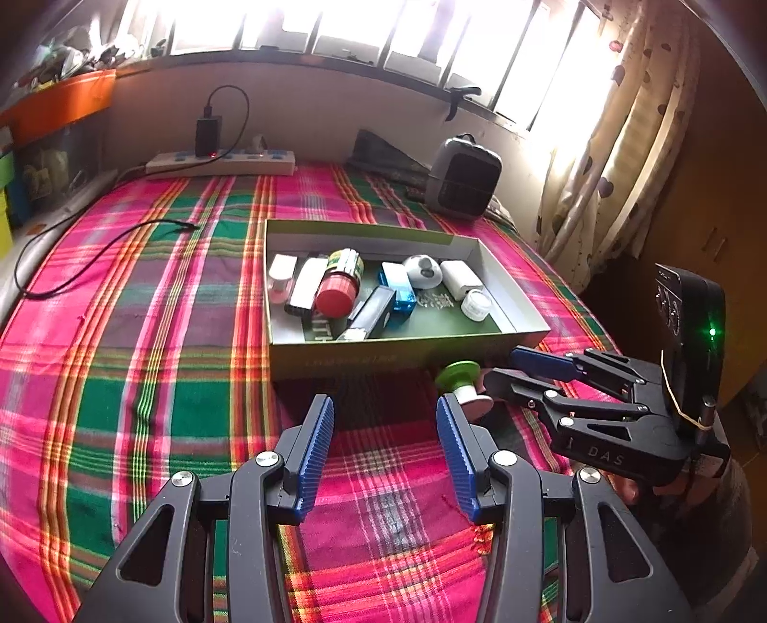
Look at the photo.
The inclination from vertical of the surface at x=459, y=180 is 6°.
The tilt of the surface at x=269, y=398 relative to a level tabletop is 0°.
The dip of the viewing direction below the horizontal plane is 40°.
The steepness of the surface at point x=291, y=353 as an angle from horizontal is 89°.
